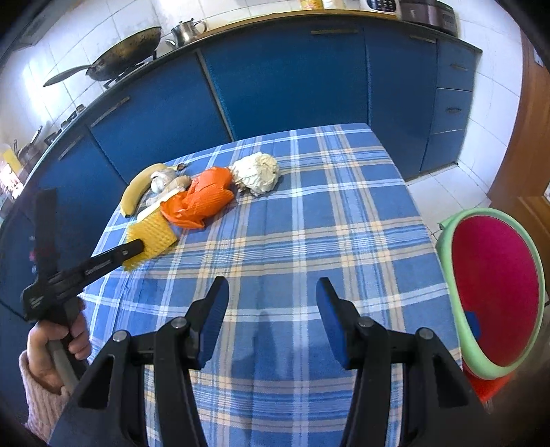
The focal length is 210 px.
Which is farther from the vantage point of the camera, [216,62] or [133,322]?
[216,62]

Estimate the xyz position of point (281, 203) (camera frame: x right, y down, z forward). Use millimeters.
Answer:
(9, -30, 263)

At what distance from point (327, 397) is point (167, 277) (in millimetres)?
218

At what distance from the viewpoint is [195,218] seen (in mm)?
256

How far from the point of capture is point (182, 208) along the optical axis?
0.255m

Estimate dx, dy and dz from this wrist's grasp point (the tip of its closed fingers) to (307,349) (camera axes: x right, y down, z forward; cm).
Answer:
(2.7, 6.5, 2.5)

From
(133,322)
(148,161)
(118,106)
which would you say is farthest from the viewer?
(148,161)

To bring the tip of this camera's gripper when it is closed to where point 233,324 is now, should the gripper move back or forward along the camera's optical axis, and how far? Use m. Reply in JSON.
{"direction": "forward", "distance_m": 0.053}

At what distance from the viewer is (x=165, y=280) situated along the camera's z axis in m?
0.231

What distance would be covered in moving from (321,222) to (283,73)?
464mm

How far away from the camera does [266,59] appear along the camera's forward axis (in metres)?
0.414

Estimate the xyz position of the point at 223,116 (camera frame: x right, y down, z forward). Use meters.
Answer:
(-0.139, -0.307, 0.514)

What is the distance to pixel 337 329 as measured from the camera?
7.8cm

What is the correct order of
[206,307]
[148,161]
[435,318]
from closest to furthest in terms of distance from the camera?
[206,307] < [435,318] < [148,161]

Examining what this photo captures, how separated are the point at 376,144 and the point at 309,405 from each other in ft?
1.185

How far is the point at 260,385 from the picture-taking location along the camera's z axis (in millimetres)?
141

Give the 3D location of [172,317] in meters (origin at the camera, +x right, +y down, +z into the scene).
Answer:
(-0.111, 0.098, 0.197)

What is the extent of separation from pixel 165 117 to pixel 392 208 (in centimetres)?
56.8

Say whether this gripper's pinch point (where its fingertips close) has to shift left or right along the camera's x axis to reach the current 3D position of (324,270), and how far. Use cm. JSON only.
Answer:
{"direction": "right", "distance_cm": 4.8}

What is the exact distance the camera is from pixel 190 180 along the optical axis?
0.337 meters

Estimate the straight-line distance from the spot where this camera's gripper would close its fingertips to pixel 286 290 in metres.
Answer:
0.068

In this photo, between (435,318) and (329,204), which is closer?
(435,318)

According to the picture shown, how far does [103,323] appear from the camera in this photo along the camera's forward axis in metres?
0.206

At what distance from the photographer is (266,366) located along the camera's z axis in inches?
5.95

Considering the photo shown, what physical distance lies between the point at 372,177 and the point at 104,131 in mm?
672

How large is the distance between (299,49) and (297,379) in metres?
0.652

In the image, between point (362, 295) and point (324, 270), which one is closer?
point (362, 295)
